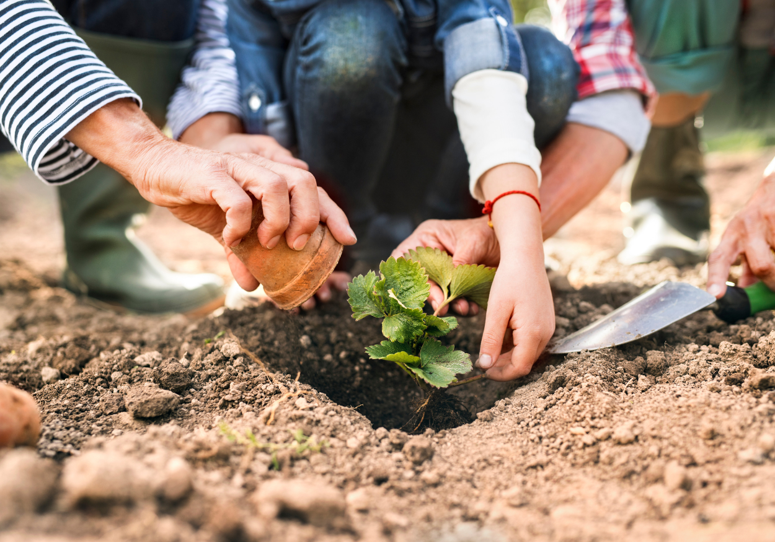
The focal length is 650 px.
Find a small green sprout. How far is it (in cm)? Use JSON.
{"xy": [411, 315], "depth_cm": 50.8}
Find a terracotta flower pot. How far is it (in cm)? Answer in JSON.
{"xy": [289, 262], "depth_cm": 51.9}
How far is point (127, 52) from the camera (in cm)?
76.3
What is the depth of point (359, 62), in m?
0.660
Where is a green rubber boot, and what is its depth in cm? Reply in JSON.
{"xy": [121, 204], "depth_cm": 87.4}
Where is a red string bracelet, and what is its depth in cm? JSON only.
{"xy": [506, 194], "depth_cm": 54.9}
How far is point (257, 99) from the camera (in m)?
0.708
